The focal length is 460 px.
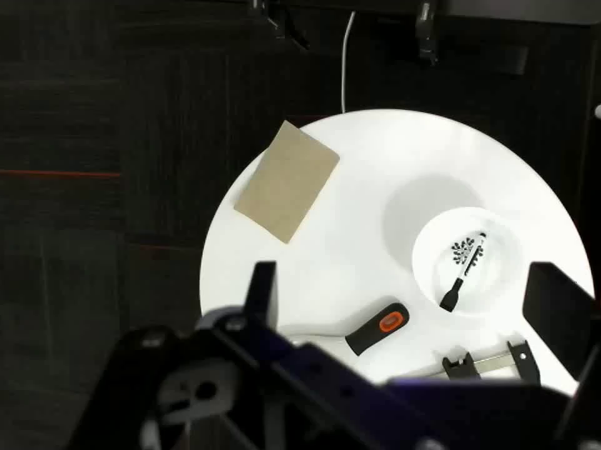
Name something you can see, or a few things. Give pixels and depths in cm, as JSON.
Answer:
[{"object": "small round white bowl", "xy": [498, 281], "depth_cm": 64.5}, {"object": "round white table", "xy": [348, 269], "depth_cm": 70.8}]

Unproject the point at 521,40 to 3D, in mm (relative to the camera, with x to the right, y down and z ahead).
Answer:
(590, -492, 1211)

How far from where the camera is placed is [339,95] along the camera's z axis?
1324 millimetres

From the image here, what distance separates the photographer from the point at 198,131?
1.459m

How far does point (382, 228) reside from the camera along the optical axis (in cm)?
68.4

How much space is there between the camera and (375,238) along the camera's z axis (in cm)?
68.9

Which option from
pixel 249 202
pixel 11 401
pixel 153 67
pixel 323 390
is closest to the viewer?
pixel 323 390

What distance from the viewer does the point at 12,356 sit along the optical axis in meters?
1.792

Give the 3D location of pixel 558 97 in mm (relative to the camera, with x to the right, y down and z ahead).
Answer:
(687, -342, 1208)

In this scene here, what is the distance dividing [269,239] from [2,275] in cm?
147.8

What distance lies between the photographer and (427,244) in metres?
0.658

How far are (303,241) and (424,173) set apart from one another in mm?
210

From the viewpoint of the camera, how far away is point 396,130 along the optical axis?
0.657 meters

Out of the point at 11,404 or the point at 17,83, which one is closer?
the point at 17,83

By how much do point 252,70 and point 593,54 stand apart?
928 millimetres

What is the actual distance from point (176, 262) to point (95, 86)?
2.086 feet

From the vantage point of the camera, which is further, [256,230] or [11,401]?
[11,401]

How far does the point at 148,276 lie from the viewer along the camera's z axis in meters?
1.583
